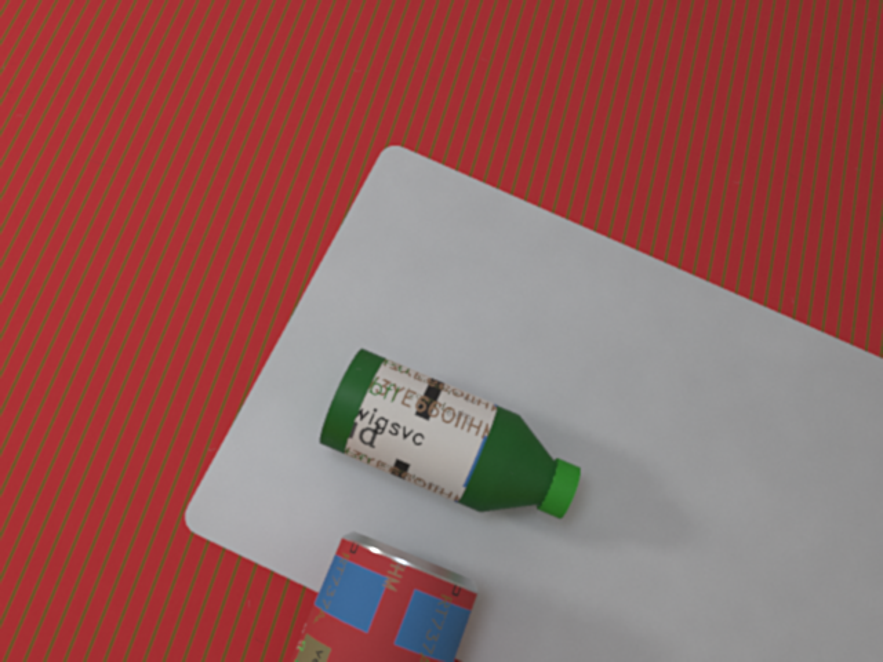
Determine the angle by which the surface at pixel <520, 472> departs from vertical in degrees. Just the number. 58
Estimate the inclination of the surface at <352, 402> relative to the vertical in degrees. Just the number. 79
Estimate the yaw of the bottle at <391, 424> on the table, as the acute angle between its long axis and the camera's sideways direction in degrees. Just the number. 23
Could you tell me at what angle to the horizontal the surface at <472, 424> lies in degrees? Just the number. 18
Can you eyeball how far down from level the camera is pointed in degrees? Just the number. 73
